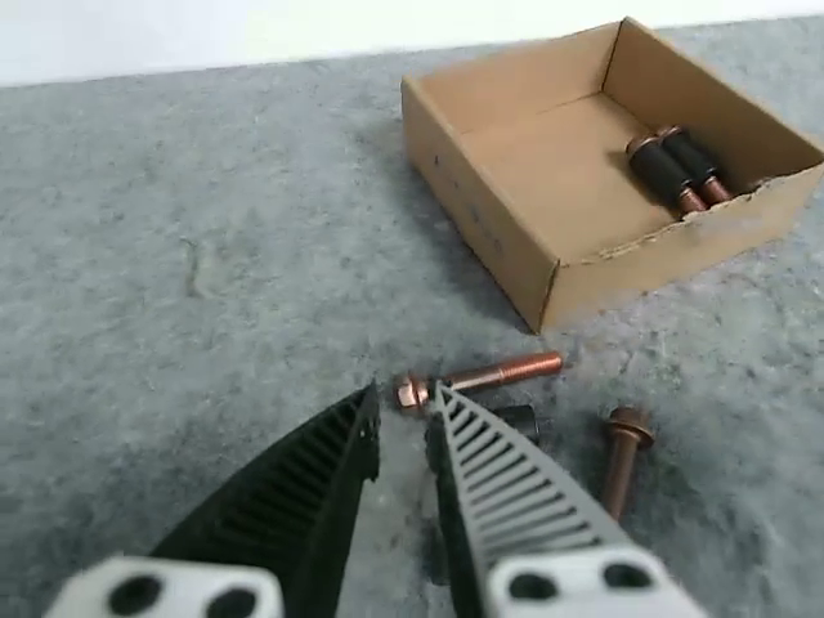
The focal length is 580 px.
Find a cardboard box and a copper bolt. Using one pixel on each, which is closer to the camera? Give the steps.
Cardboard box: at (519, 131), depth ≈ 35.5 cm
Copper bolt: at (627, 424), depth ≈ 22.5 cm
Depths: 22.5 < 35.5
Answer: copper bolt
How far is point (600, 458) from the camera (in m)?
0.229
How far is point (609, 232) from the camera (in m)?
0.302
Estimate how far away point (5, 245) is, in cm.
30.6
